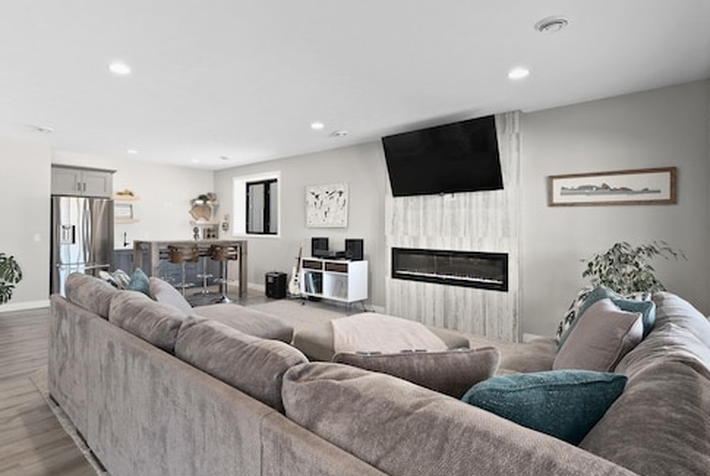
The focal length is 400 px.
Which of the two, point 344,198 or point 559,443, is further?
point 344,198

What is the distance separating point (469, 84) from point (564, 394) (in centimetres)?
300

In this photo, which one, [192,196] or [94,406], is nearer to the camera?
[94,406]

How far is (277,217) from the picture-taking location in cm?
736

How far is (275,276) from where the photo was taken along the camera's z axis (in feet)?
21.4

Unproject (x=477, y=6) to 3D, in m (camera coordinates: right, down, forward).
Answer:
(0.66, -1.27, 2.21)

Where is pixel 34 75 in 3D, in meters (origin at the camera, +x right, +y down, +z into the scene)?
(-2.58, -1.30, 2.92)

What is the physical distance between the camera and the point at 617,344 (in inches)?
70.1

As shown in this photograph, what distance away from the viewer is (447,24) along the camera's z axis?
93.9 inches

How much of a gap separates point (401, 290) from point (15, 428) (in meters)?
4.10

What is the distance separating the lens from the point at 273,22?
229cm

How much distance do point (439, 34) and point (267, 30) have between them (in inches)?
42.5

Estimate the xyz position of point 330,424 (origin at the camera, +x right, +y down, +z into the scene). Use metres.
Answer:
(-0.06, 0.43, 0.97)

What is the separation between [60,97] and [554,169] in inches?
192

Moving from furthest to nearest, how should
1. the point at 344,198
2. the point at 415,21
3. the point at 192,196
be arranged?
the point at 192,196 → the point at 344,198 → the point at 415,21

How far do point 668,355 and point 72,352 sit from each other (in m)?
2.77

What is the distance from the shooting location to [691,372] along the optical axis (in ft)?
3.87

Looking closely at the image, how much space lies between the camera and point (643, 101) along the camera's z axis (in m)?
3.82

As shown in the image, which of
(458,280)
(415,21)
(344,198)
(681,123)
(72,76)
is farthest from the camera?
(344,198)

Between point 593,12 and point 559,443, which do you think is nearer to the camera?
point 559,443

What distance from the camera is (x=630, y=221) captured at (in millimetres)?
3945

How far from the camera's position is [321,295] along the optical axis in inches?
236

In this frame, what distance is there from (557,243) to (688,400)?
359cm
